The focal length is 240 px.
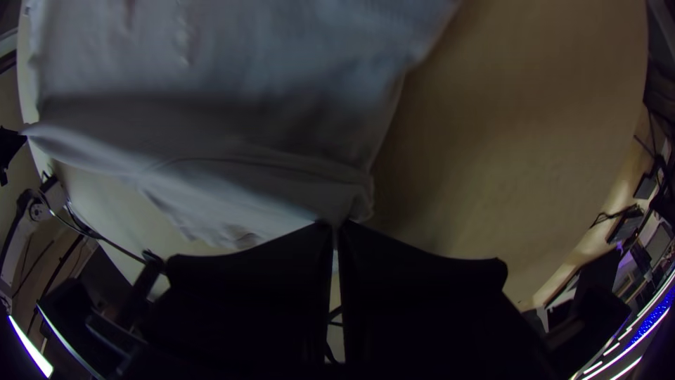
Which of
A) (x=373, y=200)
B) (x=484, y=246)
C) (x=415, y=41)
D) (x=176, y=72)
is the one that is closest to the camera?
(x=415, y=41)

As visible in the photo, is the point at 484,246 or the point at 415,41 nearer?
the point at 415,41

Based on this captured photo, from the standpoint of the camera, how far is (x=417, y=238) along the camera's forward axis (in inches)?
7.36

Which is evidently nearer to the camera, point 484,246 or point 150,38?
point 150,38

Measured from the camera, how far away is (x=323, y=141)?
133 millimetres

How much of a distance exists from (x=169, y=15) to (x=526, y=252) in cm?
38.0

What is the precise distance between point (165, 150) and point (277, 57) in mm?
98

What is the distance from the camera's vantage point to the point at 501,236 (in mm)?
182

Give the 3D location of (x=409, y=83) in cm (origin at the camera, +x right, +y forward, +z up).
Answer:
(4.1, 12.7, 4.3)

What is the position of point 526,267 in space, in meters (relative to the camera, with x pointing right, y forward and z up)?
(0.237, 0.209, -0.133)

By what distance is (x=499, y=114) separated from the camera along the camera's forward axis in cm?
12.9

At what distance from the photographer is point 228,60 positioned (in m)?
0.12

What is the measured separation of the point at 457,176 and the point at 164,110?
0.21 meters

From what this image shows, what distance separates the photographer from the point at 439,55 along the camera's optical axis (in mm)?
117

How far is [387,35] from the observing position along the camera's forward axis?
0.10 metres

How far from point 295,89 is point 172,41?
8.7 cm

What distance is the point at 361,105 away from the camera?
12.2cm

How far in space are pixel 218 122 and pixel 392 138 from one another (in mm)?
107

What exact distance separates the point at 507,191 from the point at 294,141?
16.5cm

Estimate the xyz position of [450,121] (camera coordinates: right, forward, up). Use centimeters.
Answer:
(7.0, 13.6, 2.4)

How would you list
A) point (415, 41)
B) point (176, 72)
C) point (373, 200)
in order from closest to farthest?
point (415, 41)
point (176, 72)
point (373, 200)

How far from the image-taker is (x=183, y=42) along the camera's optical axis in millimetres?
110
